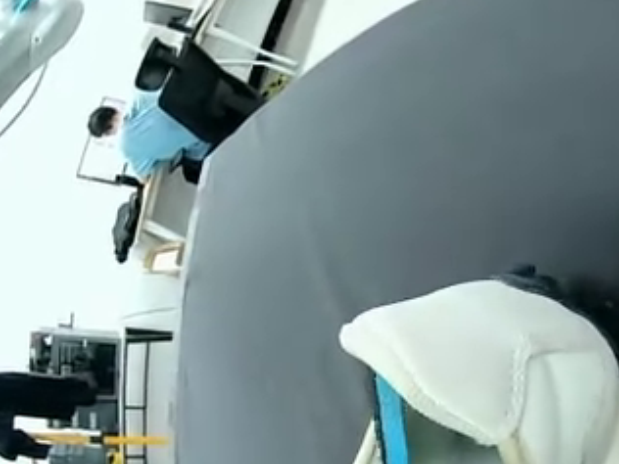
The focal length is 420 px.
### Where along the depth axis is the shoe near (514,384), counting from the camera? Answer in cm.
8.0cm.

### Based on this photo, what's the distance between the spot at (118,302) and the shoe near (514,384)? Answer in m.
3.062m.

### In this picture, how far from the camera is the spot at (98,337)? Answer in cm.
228.7cm.

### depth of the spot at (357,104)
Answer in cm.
37.5cm.

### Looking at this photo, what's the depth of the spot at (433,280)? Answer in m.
0.237m.

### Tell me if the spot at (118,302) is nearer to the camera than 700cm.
Yep.

